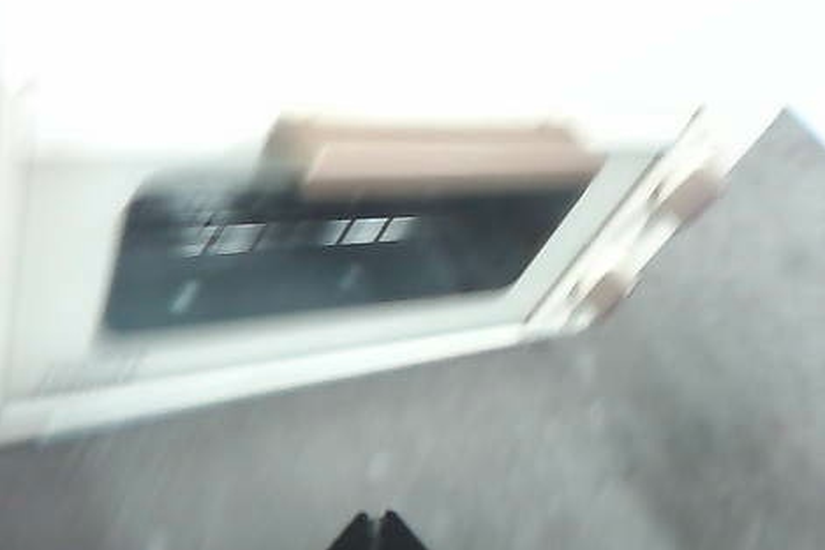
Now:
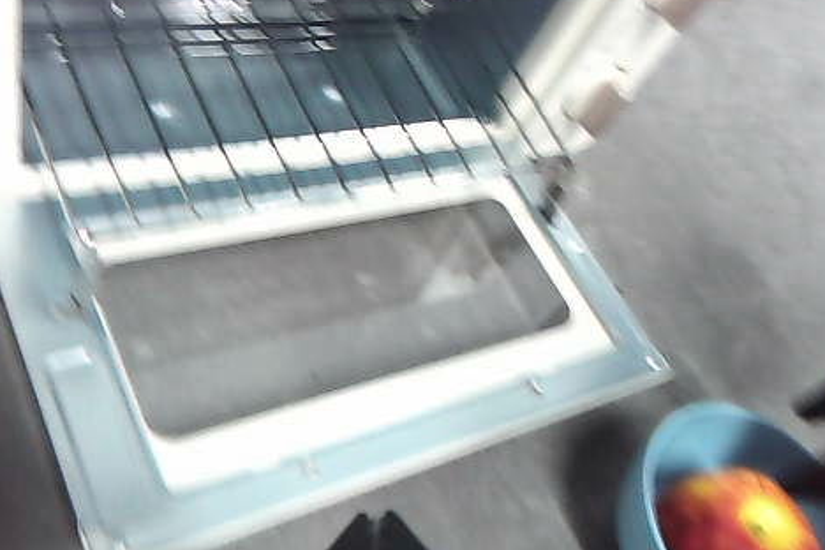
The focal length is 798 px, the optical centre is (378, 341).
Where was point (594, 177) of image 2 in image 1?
[601, 357]
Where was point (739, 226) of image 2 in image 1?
[739, 402]
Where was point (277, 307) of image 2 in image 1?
[292, 494]
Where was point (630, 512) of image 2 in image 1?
out of view
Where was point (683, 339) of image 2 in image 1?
[693, 521]
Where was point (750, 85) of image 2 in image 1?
[738, 260]
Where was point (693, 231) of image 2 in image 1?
[696, 408]
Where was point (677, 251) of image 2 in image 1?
[682, 428]
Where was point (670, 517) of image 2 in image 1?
out of view
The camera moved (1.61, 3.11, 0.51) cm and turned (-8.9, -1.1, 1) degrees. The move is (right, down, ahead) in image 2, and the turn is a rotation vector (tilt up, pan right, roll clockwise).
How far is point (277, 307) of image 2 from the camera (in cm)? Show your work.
Same point in image 1: (292, 494)
Lens distortion: small
Corrected for the turn = (292, 494) rotated by (8.9, 1.1, -1) degrees = (310, 369)
Shift in y = 369 - 307 = 62 px
Pixels from centre = 369 - 341 = 28 px
Depth = (focal length * move down - pixels from centre * move ahead) / shift = (798 * 3.11 - 28 * 0.51) / 62 = (2481.78 - 14.28) / 62 = 2467.5 / 62 = 39.8 cm
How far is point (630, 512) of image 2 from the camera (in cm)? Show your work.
Same point in image 1: out of view, so can't triangulate
Depth: about 36.2 cm
